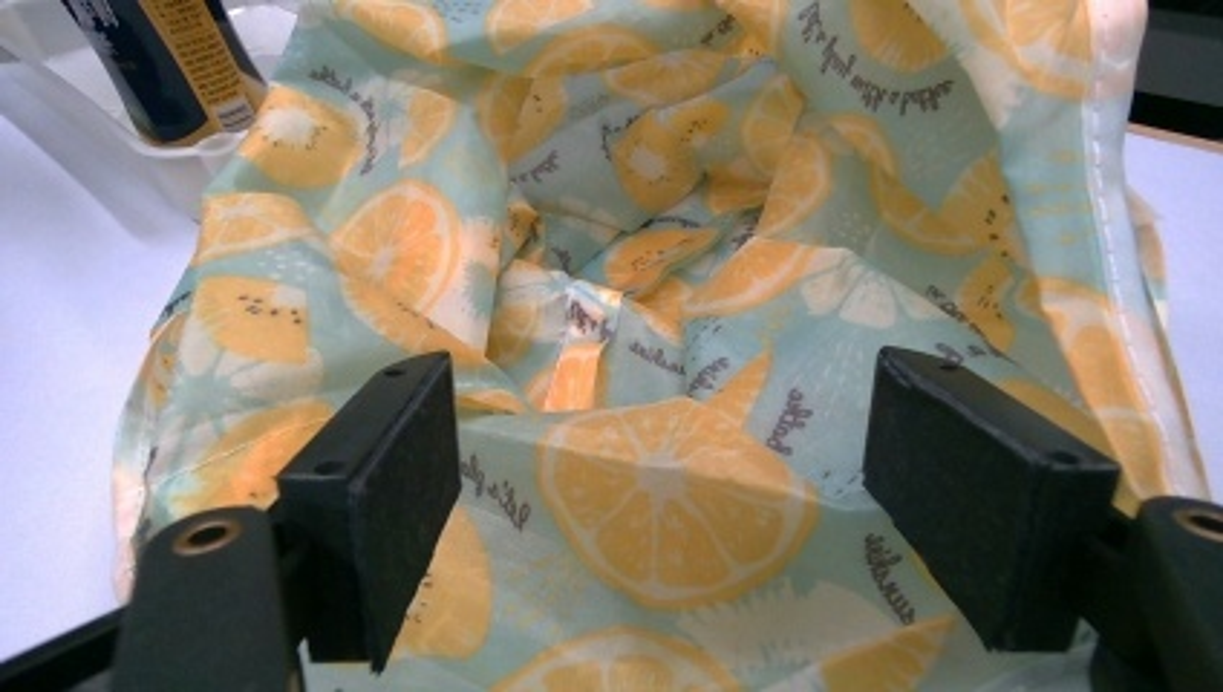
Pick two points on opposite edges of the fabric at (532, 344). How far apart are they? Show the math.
Physical size ≈ 21.9 cm
Opposite edges: (154, 344), (1160, 344)
Size in the image = 1160 - 154 = 1006 px
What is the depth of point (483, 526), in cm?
12.7
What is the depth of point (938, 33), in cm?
11.5
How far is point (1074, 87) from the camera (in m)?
0.100
